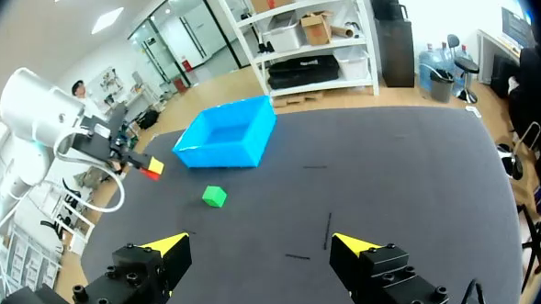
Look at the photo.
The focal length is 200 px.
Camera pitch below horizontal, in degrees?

40 degrees

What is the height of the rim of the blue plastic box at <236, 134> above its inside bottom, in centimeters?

7.1 centimetres

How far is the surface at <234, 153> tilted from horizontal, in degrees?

87 degrees

